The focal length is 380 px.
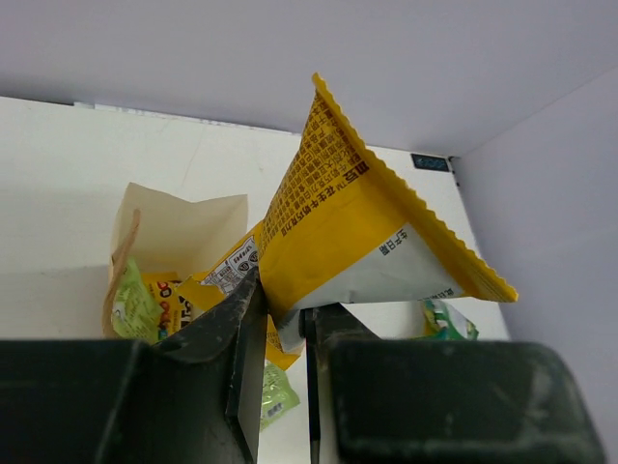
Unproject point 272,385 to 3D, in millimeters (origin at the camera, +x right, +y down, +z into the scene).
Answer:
(-34, 173, 439)

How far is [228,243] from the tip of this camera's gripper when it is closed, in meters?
0.149

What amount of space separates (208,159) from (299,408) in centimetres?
34.0

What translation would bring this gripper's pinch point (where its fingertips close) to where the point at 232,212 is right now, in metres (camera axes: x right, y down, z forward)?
(-0.046, -0.034, 0.133)

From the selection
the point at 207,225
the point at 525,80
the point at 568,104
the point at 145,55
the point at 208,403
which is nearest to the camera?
the point at 208,403

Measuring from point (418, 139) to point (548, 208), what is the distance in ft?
0.883

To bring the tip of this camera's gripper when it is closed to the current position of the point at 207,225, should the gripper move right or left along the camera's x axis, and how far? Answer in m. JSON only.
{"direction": "left", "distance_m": 0.067}

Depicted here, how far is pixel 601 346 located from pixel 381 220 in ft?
2.466

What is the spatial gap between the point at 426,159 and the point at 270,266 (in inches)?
28.58

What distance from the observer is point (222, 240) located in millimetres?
296

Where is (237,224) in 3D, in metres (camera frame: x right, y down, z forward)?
(-0.048, -0.008, 0.281)

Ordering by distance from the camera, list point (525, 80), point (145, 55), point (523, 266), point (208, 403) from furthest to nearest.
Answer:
point (523, 266) > point (525, 80) > point (145, 55) > point (208, 403)

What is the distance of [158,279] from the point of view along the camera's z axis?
39.8 centimetres

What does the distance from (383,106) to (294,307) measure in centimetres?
54.9

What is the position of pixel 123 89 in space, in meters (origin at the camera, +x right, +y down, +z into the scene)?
(-0.215, -0.176, 0.452)

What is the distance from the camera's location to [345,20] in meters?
0.418

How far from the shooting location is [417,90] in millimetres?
568

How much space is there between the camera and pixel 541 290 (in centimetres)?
70.7

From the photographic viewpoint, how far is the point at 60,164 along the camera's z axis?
1.358 ft

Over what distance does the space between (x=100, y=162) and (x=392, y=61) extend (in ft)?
1.265

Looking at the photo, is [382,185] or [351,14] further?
[351,14]

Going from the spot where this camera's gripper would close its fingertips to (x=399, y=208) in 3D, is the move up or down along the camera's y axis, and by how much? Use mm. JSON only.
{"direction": "up", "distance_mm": 23}

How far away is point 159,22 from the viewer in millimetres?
375

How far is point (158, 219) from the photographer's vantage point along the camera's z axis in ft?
0.875

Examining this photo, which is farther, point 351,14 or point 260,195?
point 260,195

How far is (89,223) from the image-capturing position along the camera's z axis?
40.9cm
